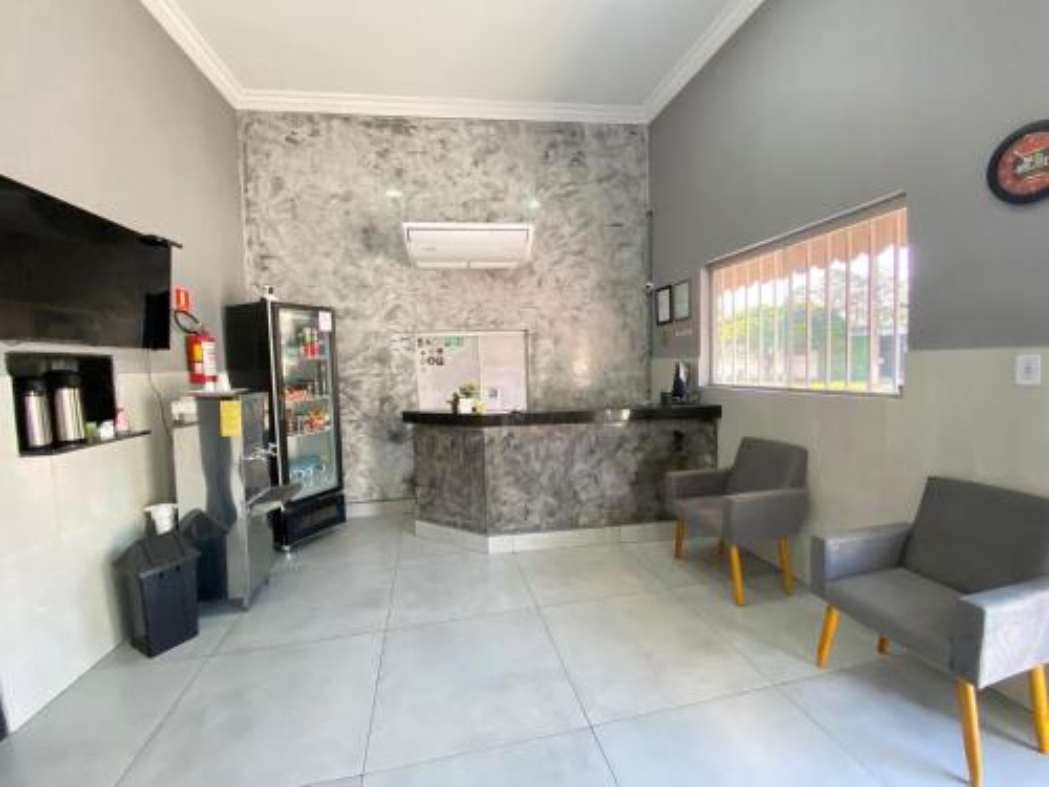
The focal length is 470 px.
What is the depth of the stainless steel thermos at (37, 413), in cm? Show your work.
Edges: (32, 376), (40, 450)
True size across the view ≈ 30.5 cm
Size in the image = √((40 - 32)² + (450 - 376)²) = 74 px
Distance from the camera = focal length · true size / size in the image = 470 · 30.5 / 74 = 193.7 cm
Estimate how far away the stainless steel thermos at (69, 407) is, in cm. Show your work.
Edges: (64, 369), (71, 444)
True size across the view ≈ 33.6 cm
Size in the image = √((71 - 64)² + (444 - 369)²) = 75 px
Distance from the camera = focal length · true size / size in the image = 470 · 33.6 / 75 = 210.6 cm
